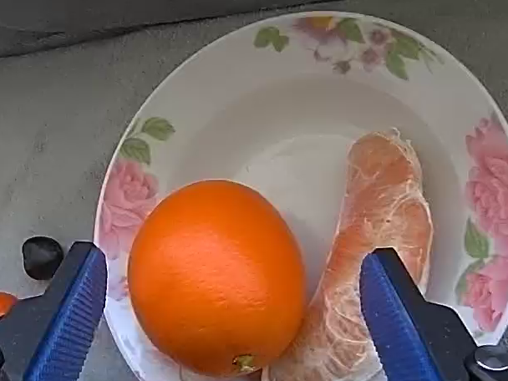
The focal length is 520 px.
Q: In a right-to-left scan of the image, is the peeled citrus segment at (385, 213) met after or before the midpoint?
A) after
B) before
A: B
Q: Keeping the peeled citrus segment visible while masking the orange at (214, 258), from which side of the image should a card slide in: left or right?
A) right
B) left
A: B
